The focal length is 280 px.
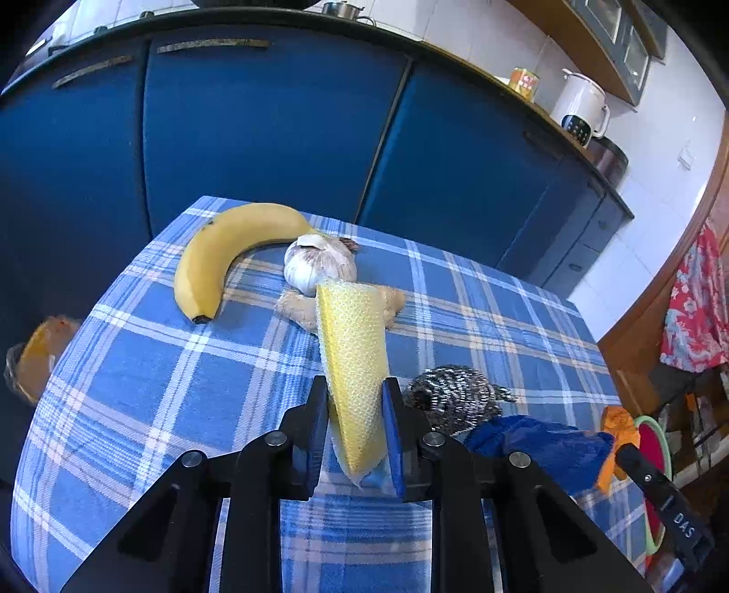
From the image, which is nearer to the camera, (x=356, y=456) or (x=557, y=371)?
(x=356, y=456)

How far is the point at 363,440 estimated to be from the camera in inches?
4.19

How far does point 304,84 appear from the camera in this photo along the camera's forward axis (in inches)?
11.30

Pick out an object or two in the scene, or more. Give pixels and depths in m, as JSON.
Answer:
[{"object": "ginger", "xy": [296, 310], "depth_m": 0.178}, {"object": "checked counter", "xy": [137, 365], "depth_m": 0.130}]

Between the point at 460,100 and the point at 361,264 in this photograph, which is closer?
the point at 361,264

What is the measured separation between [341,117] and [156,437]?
1.414 ft

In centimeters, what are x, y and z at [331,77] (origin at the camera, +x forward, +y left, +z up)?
(28.9, 3.8, 32.5)

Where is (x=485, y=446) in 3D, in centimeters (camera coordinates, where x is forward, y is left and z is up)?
(12.3, -6.6, -7.0)

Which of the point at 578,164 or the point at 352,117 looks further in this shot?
the point at 578,164

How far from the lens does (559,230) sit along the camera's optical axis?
0.707 m

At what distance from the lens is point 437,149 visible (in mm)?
423

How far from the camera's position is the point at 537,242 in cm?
71.9

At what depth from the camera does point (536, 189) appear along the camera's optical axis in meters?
0.551

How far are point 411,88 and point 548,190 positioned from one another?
478 millimetres

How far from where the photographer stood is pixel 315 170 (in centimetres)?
40.1

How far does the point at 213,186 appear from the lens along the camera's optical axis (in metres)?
0.360

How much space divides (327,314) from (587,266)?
140.4 centimetres

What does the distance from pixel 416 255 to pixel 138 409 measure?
10.79 inches
